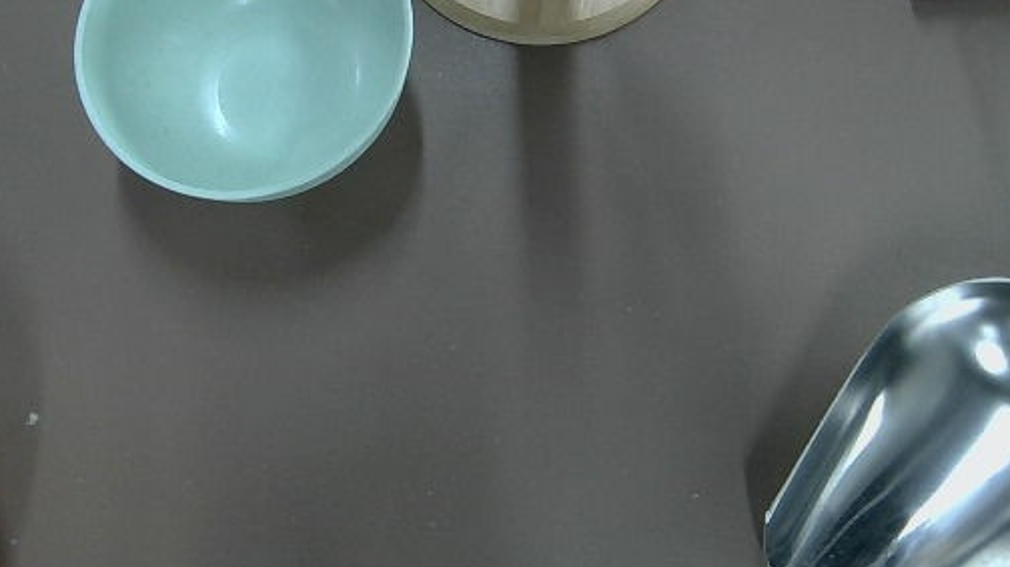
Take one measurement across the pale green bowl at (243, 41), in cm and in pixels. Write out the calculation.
Real size: about 13.3 cm
Opposite edges: (75, 42), (411, 42)
Size in pixels = 411 - 75 = 336 px
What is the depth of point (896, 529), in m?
0.344
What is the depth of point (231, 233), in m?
0.405
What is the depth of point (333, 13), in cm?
40.7
